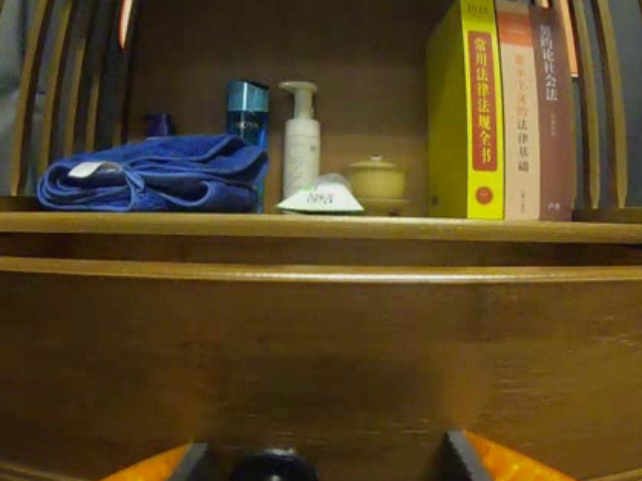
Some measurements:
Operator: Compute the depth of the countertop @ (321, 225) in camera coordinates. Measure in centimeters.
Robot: 29.3 cm
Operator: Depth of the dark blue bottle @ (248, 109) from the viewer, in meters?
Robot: 0.555 m
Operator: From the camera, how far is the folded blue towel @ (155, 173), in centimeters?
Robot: 37.7 cm
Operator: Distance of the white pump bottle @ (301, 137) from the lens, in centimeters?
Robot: 57.1 cm
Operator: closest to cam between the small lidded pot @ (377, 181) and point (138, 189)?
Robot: point (138, 189)
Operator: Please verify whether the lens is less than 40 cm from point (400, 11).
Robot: no
